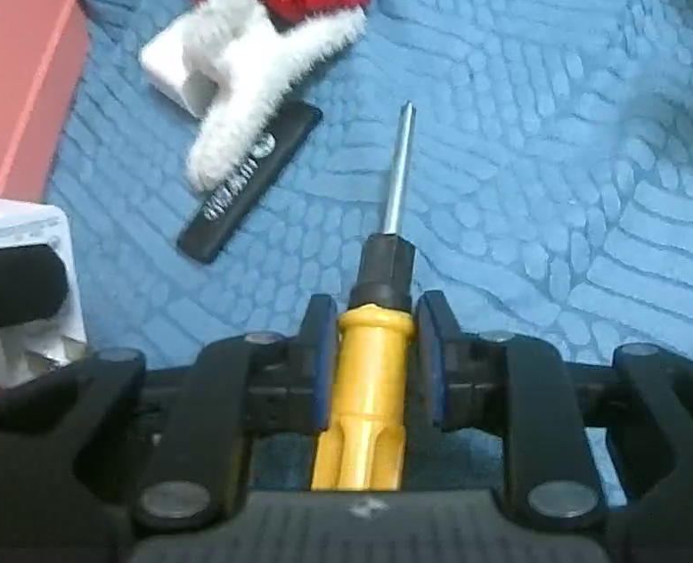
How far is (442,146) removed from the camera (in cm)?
26.8

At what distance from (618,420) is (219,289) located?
0.20 metres

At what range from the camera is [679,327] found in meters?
0.21

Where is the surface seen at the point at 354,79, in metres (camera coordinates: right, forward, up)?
(0.004, 0.300, 0.095)

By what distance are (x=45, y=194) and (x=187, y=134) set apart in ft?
0.28

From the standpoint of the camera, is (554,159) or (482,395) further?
(554,159)

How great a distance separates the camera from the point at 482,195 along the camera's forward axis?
0.25 meters

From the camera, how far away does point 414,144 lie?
0.892 feet

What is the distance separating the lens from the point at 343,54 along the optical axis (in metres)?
0.31

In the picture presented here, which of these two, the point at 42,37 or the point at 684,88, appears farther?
the point at 42,37

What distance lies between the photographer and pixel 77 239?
0.984 feet

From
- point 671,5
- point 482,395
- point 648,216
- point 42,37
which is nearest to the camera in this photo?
point 482,395

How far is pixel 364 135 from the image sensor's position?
11.12 inches

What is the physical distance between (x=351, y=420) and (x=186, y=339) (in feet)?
0.47

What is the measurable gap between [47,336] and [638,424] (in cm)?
15.1

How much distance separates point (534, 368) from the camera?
9.0cm

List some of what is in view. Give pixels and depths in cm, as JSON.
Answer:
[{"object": "screwdriver", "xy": [365, 385], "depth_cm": 13.4}]

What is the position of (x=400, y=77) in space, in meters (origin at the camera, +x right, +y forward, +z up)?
(0.025, 0.293, 0.094)
